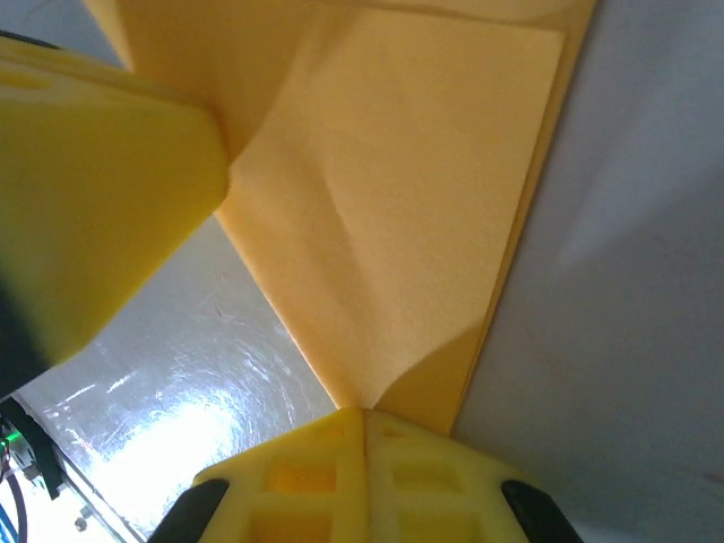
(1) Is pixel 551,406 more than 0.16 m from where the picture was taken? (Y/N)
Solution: N.
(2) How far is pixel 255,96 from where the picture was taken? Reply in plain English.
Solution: 0.074 m.
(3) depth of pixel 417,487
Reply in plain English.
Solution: Depth: 0.072 m.
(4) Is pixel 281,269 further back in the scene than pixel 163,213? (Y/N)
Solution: Y.
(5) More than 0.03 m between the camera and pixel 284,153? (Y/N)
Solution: Y.
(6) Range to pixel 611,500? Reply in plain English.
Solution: Around 0.067 m.
